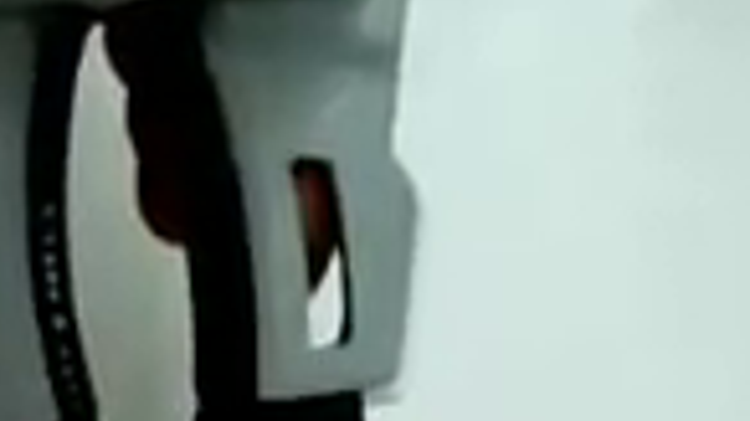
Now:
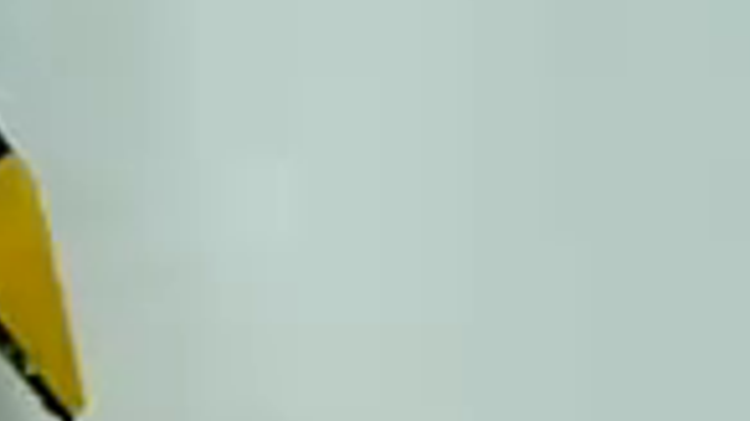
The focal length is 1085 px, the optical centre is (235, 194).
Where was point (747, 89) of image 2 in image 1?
out of view
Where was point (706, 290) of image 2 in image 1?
out of view
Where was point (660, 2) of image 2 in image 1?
out of view
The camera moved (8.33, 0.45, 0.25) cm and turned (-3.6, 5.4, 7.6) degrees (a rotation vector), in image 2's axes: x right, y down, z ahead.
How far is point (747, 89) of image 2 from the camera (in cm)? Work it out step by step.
In image 1: out of view, so can't triangulate
Depth by eye ≈ 32.8 cm
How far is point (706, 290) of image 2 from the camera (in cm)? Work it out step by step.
In image 1: out of view, so can't triangulate
Depth by eye ≈ 29.0 cm
